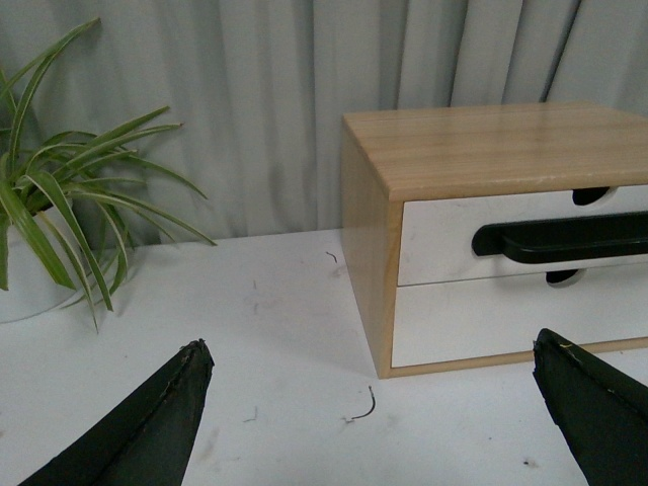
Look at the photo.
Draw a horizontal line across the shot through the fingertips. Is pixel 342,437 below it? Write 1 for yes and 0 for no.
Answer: 1.
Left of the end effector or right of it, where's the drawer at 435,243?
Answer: From what I can see, right.
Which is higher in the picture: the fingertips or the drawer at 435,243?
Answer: The drawer at 435,243 is higher in the picture.
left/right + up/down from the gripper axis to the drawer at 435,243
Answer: It's 83 millimeters to the right and 92 millimeters down.
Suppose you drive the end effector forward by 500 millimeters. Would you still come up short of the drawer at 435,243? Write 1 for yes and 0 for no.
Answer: 0
